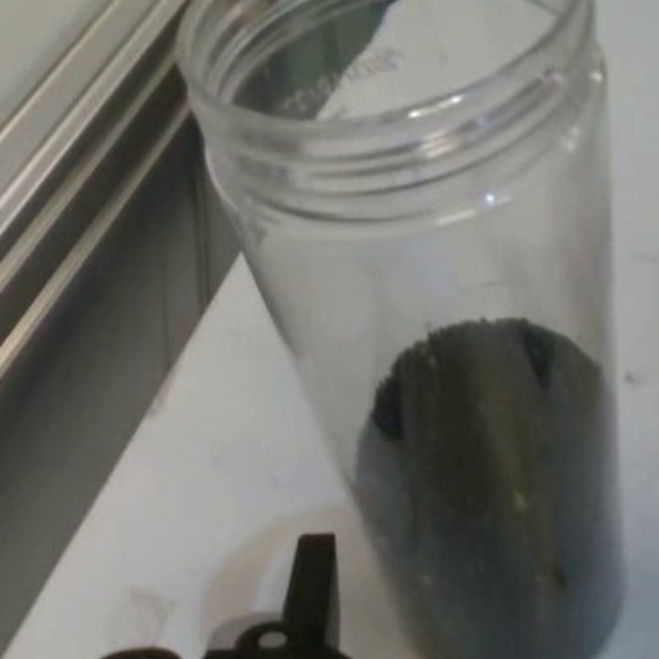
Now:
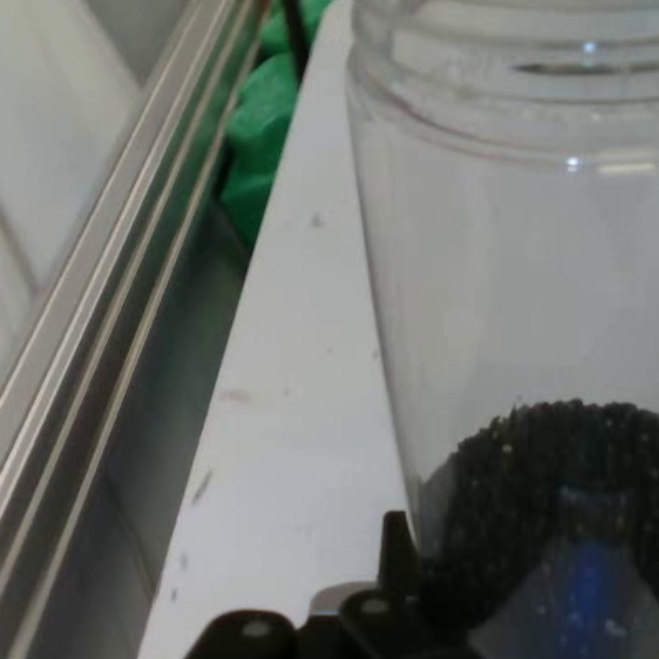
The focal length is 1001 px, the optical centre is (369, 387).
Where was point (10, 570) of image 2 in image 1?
[103, 161]
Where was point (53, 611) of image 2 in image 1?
[128, 221]
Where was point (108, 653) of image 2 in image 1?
[150, 295]
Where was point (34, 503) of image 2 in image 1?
[137, 107]
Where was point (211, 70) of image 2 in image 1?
out of view
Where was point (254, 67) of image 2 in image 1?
out of view
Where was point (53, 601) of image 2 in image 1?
[130, 212]
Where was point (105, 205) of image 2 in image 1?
out of view
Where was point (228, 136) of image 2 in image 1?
out of view
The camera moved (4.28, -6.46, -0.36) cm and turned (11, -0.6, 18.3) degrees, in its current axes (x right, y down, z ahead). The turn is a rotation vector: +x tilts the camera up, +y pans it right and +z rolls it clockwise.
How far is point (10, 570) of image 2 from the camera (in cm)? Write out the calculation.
In image 1: (103, 161)
Lens distortion: small
With the camera's turn undone = (103, 161) rotated by (-11, 0.6, -18.3) degrees = (92, 445)
Shift in y = 445 - 570 = -125 px
Pixels from centre = 445 - 387 = 58 px
Depth = (focal length * move down - pixels from centre * move ahead) / shift = (1001 * (-6.46) - 58 * (-0.36)) / (-125) = (-6466.46 - (-20.88)) / (-125) = -6445.58 / (-125) = 51.6 cm
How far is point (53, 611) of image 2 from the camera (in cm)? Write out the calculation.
In image 1: (128, 221)
Lens distortion: small
With the camera's turn undone = (128, 221) rotated by (-11, 0.6, -18.3) degrees = (131, 493)
Shift in y = 493 - 611 = -118 px
Pixels from centre = 493 - 387 = 106 px
Depth = (focal length * move down - pixels from centre * move ahead) / shift = (1001 * (-6.46) - 106 * (-0.36)) / (-118) = (-6466.46 - (-38.16)) / (-118) = -6428.3 / (-118) = 54.5 cm
